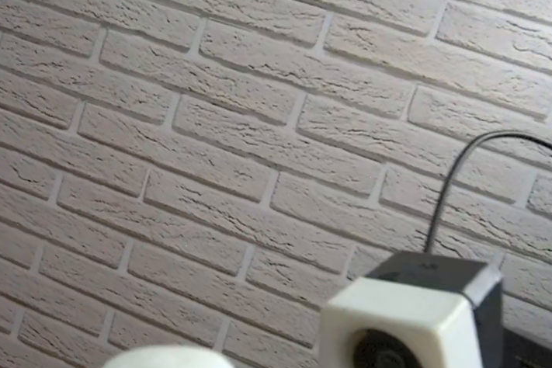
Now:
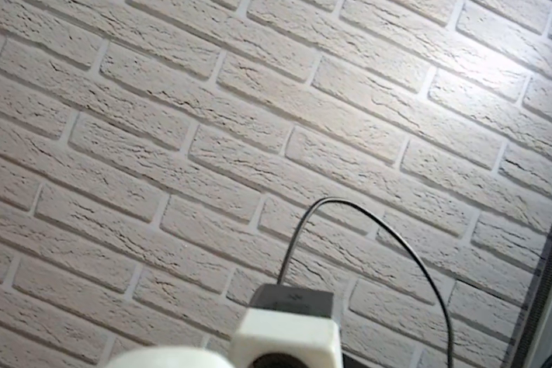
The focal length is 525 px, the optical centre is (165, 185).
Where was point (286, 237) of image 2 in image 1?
[413, 210]
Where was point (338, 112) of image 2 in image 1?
[470, 65]
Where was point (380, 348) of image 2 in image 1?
[540, 333]
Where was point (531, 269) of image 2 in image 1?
out of view
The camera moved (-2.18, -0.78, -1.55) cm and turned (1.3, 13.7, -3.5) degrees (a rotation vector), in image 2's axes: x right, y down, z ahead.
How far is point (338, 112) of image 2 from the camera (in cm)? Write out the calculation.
Same point in image 1: (470, 65)
Lens distortion: small, but non-square pixels can throw off triangulation
Depth ≈ 68.3 cm
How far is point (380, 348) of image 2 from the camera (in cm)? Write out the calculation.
Same point in image 1: (540, 333)
Lens distortion: small, but non-square pixels can throw off triangulation
Depth ≈ 69.3 cm
